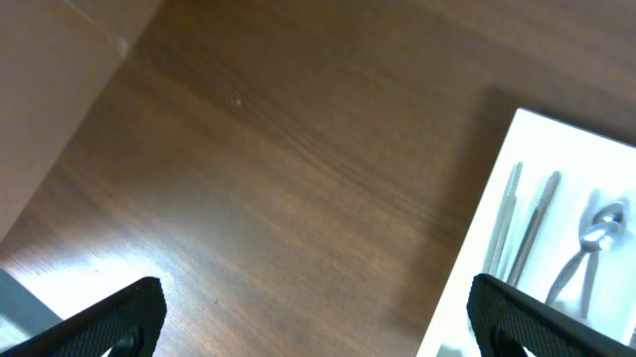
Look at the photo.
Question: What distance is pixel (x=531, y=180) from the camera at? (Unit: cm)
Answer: Pixel (x=531, y=180) sits about 40cm away.

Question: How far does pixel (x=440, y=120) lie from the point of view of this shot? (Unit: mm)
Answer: Its depth is about 426mm.

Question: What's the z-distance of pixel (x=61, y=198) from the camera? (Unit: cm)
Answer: Depth: 49cm.

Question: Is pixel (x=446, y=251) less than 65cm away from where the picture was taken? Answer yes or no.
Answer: yes

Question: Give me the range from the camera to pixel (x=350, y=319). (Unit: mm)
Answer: Its depth is about 406mm.

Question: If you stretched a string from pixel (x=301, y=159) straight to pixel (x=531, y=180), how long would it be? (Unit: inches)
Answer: I'd say 11in.

